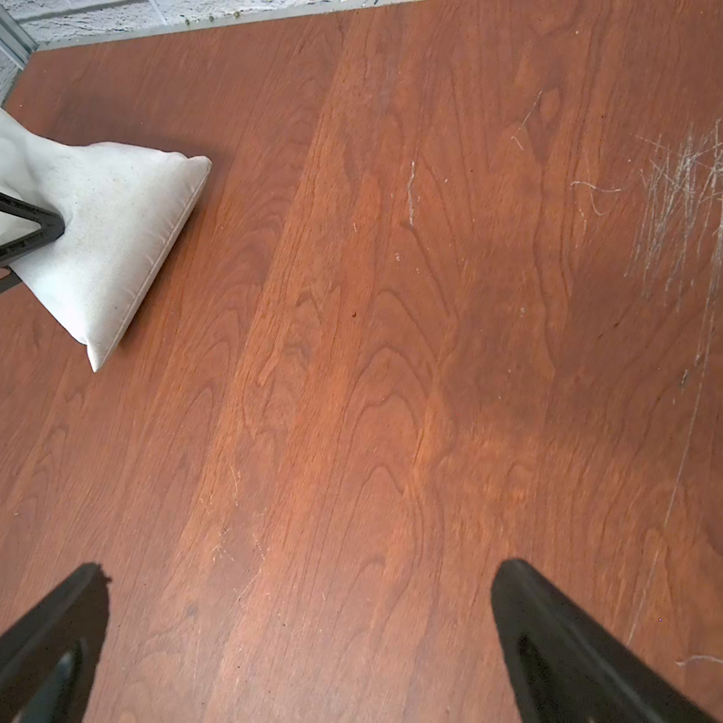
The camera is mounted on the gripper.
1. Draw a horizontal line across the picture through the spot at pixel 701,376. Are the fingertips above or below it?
Below
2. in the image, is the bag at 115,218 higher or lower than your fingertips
Higher
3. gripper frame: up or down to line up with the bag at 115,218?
Up
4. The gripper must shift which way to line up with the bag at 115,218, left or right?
Left
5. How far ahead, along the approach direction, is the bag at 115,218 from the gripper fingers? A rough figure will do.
About 27 cm
